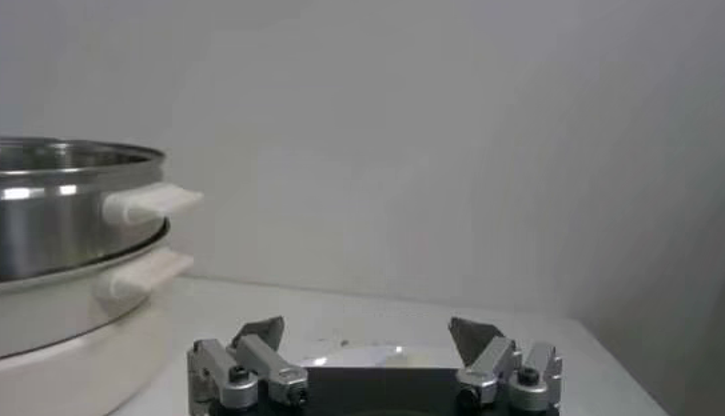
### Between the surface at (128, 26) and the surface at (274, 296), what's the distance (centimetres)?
~45.0 cm

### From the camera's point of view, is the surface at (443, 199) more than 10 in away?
yes

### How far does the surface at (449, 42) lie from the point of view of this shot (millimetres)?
~586 mm

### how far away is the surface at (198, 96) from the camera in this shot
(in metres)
~0.638 m

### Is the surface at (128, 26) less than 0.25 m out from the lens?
no

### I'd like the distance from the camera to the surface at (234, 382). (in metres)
~0.140 m

